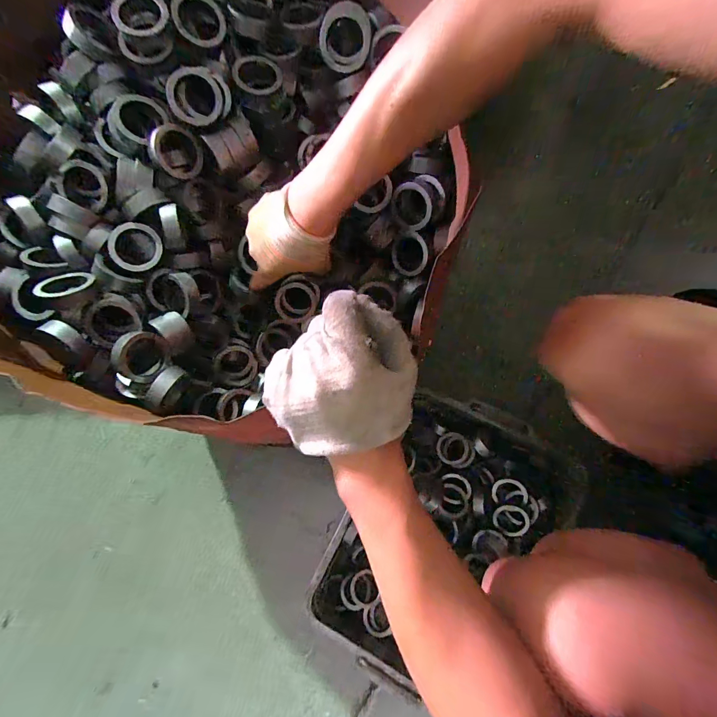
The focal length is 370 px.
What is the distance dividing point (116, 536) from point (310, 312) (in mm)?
634

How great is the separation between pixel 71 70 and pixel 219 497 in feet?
2.200

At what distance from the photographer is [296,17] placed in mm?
412

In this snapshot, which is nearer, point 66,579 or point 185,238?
point 185,238

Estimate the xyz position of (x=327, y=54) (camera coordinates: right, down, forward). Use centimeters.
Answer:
(-3.5, -33.4, 40.2)

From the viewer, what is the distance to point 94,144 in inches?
15.53

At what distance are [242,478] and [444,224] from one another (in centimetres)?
62.2

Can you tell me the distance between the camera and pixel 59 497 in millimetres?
771

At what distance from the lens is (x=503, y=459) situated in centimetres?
59.4

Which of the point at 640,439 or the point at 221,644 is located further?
the point at 221,644

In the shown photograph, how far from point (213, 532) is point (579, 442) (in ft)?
2.176

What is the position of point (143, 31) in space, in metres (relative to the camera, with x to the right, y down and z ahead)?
(-0.214, -0.326, 0.365)

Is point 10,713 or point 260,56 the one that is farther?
point 10,713

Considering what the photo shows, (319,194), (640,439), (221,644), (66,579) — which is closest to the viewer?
(319,194)

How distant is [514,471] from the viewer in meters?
0.590

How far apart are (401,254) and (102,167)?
1.120 ft

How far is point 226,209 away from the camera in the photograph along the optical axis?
447 mm

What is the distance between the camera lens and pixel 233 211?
0.450 meters

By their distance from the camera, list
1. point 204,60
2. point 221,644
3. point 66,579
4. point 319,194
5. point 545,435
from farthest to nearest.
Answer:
point 66,579
point 221,644
point 545,435
point 204,60
point 319,194

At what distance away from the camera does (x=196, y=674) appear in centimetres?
64.7

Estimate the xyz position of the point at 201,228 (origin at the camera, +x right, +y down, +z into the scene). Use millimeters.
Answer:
(-183, -152, 428)

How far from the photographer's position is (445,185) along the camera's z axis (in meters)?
0.410

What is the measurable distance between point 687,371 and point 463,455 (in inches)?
13.27
